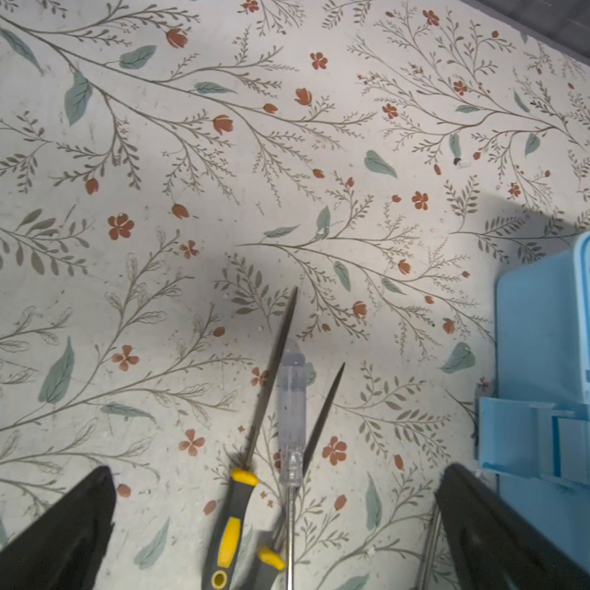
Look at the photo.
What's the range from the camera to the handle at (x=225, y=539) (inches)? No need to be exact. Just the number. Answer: 7
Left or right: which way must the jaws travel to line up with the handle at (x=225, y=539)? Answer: left
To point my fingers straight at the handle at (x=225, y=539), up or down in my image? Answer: down
